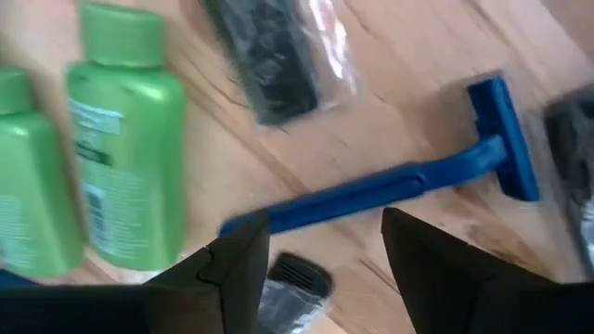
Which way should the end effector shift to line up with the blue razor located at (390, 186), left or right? right
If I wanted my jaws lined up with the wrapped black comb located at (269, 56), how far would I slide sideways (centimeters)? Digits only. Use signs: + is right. -2.1
